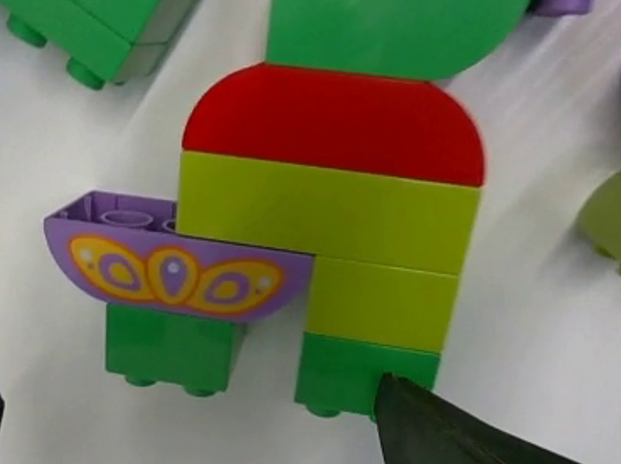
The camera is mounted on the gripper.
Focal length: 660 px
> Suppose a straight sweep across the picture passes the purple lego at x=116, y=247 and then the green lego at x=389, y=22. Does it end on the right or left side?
right
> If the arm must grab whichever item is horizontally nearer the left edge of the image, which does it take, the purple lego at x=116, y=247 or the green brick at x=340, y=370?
the purple lego
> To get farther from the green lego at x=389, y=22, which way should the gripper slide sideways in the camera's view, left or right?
left
